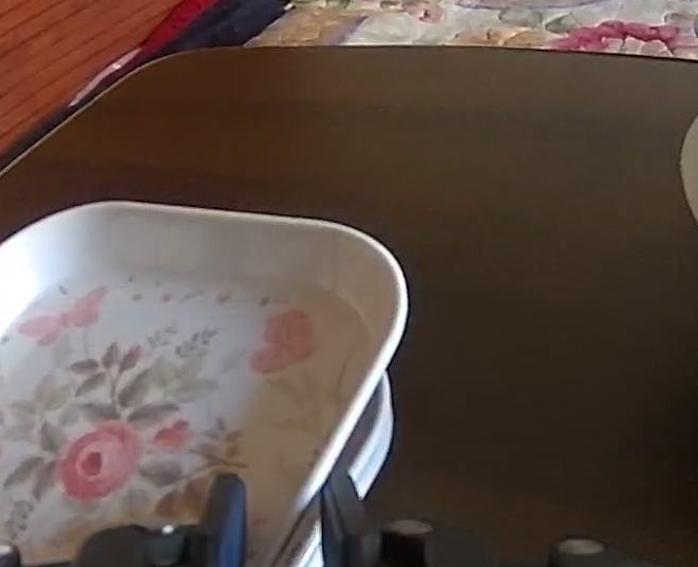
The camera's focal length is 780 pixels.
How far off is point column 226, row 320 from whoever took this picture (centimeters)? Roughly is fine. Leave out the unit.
19
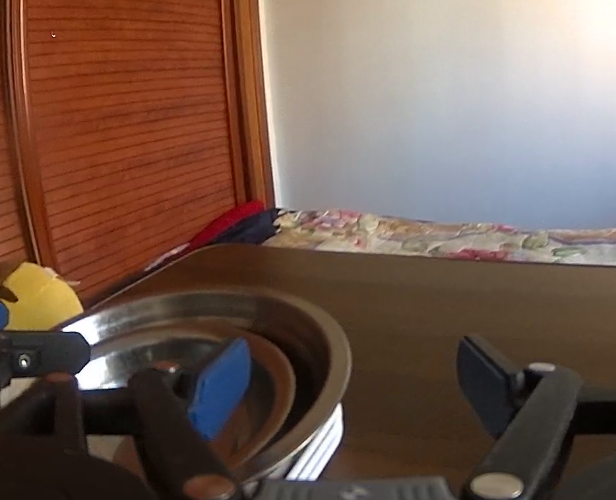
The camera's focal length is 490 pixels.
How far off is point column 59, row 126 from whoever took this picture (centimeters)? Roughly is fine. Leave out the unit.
90
